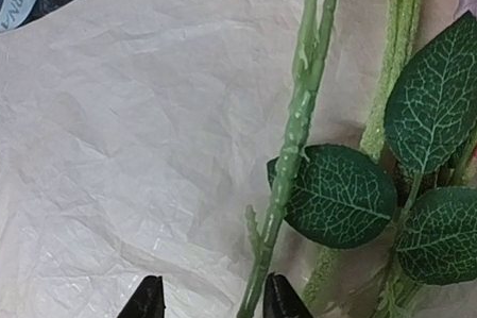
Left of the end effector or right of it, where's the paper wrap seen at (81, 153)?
left
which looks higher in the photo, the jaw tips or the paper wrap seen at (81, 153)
the paper wrap seen at (81, 153)
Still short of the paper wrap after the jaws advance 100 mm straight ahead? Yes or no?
no
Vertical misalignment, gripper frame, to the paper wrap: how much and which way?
up by 3 mm
